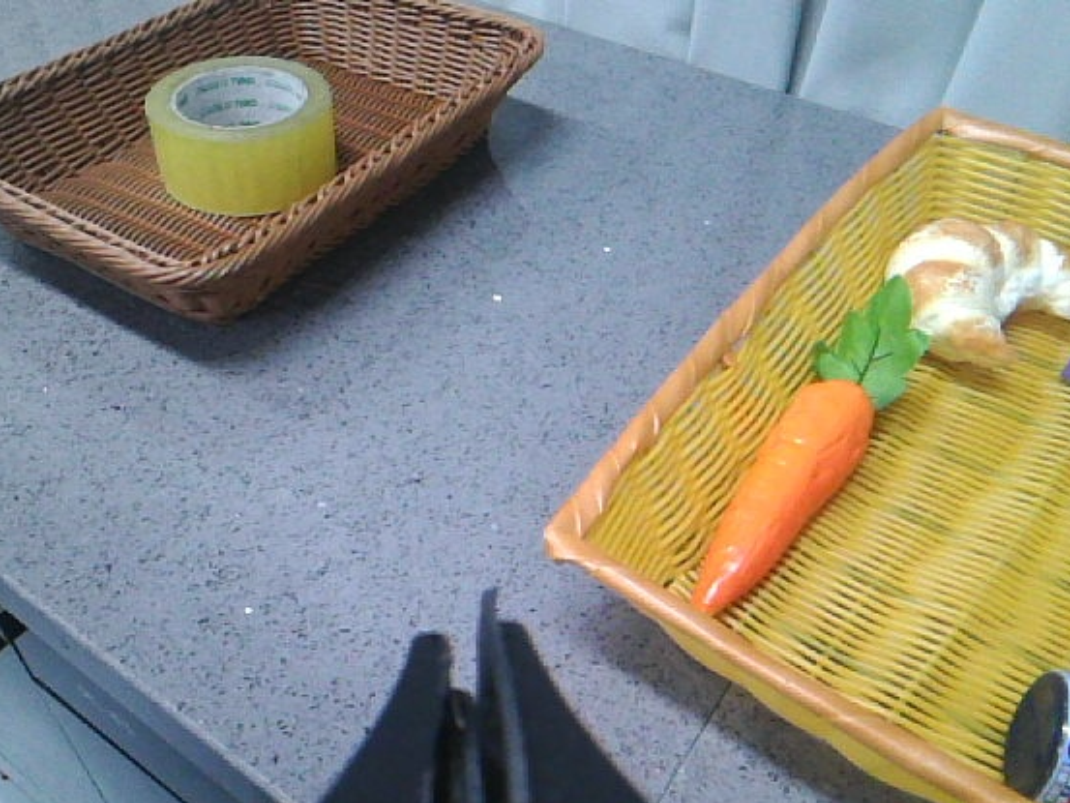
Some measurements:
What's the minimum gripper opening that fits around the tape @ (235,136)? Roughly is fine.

approx. 105 millimetres

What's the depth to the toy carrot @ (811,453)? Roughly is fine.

approx. 407 millimetres

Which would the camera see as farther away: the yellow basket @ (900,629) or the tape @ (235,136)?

the tape

